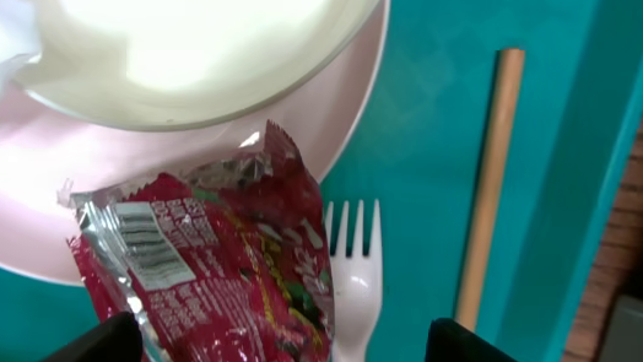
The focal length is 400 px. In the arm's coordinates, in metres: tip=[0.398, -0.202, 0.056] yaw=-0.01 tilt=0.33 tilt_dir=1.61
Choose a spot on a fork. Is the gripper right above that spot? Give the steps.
Fork: at (355, 268)
Where the gripper would land: (281, 316)
Error right in the image ≈ 0.026 m
Error up in the image ≈ 0.001 m
Image right, in the arm's axes = (cos(yaw), sin(yaw)) = (cos(-0.01), sin(-0.01)) = (1.000, -0.010)
Image up, in the arm's axes = (-sin(yaw), cos(yaw)) = (0.010, 1.000)
Move = error right × image right + error up × image up = 0.026 × (1.000, -0.010) + 0.001 × (0.010, 1.000) = (0.026, 0.001) m
New position = tip + move = (0.398, -0.202) + (0.026, 0.001) = (0.424, -0.201) m
Distance to move = √(0.026² + 0.001²) = 0.026 m
Lined up (within 0.02 m)? 0.026 ≥ 0.02, so no
